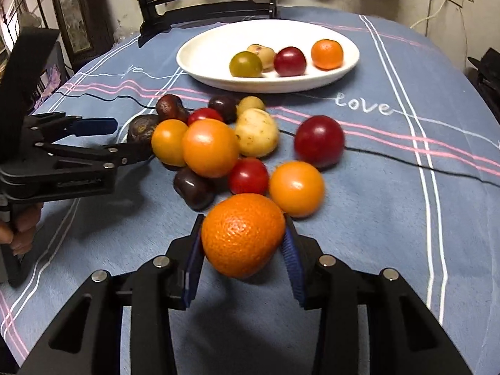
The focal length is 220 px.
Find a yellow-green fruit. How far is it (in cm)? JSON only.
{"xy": [248, 102], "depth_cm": 20.0}
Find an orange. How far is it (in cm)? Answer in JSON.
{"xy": [243, 230], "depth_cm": 9.2}
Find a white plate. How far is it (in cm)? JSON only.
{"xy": [205, 57], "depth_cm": 30.6}
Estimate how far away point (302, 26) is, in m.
0.323
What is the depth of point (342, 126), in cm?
18.9
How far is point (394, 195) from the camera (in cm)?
13.7
